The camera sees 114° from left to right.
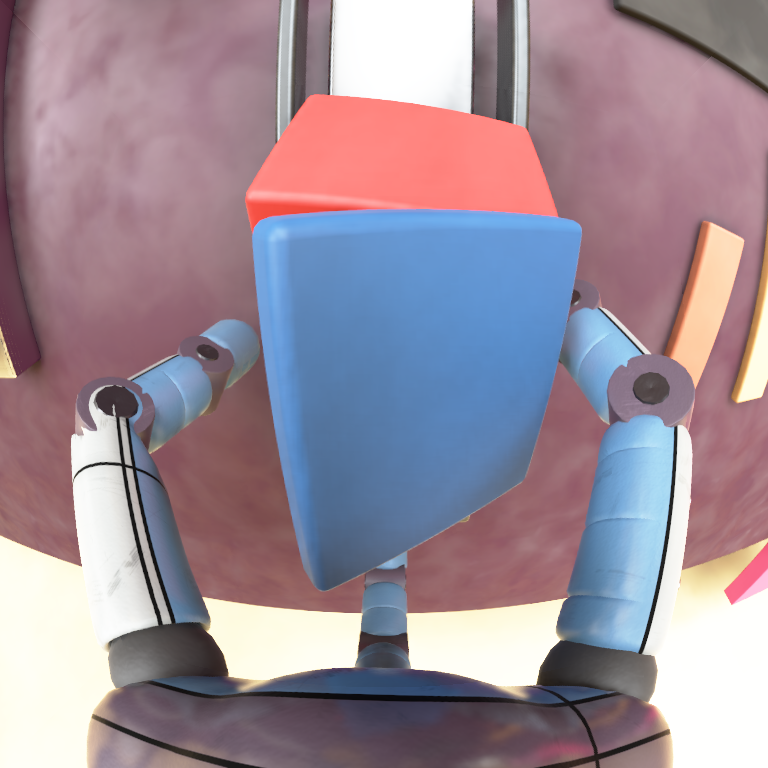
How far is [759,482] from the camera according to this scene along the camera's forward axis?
0.232 metres

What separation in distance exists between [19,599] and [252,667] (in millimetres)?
467

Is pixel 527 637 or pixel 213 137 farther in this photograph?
pixel 527 637

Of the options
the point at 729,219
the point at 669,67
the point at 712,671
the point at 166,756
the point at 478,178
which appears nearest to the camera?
the point at 166,756

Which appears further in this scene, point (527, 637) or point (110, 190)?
point (527, 637)

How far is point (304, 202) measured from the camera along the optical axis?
0.200ft

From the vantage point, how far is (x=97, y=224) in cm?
13.4

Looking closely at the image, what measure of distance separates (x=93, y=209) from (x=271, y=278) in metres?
0.172

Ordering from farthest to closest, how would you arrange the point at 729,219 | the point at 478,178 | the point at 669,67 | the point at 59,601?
the point at 59,601 > the point at 729,219 > the point at 669,67 > the point at 478,178

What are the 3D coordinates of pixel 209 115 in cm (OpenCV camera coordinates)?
(-6.9, -10.6, 11.6)

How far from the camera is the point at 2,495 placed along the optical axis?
237mm

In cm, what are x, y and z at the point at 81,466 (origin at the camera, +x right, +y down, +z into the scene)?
(-5.4, 1.5, 5.3)

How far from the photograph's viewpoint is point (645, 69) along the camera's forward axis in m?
0.100

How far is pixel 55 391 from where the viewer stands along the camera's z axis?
0.585 ft

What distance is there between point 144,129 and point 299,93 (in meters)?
0.080

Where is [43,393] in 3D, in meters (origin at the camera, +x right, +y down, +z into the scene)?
(-0.217, 0.006, 0.179)

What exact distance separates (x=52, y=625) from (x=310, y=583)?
548 mm

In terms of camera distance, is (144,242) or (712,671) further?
(712,671)

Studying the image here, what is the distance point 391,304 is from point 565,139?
0.139 metres

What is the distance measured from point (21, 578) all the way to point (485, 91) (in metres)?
0.904

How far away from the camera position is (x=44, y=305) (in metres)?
0.151

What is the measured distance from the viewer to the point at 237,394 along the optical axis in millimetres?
179

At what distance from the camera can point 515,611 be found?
19.16 inches
